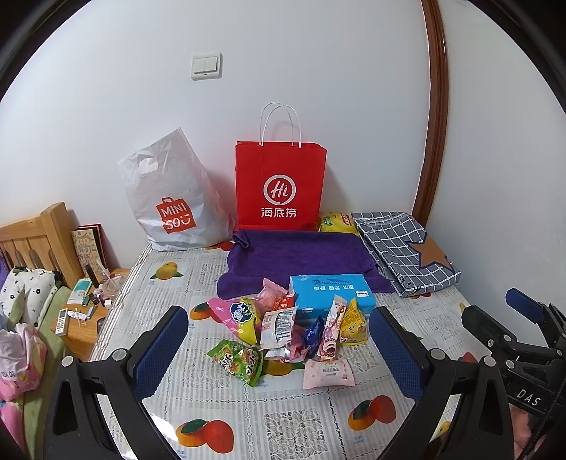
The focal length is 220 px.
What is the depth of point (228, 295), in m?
0.432
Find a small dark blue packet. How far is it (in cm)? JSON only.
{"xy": [313, 334], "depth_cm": 32.0}
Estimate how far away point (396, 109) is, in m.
0.557
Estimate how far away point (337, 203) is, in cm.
72.5
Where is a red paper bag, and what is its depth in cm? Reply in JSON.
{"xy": [279, 178], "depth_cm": 53.6}
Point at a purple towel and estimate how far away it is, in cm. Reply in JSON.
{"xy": [260, 254], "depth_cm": 56.8}
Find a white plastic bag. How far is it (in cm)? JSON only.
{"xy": [173, 200], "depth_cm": 47.5}
